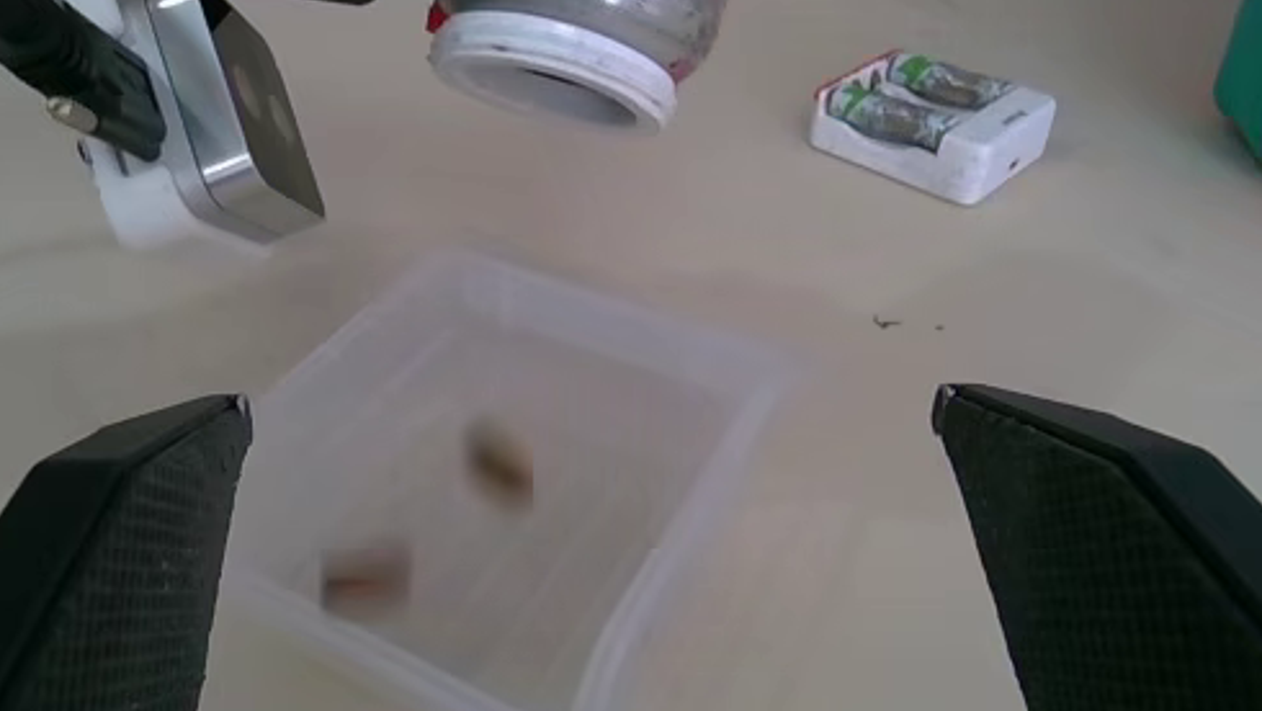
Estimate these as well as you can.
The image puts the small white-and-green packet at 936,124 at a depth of 0.371 m.
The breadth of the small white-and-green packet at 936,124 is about 0.088 m.
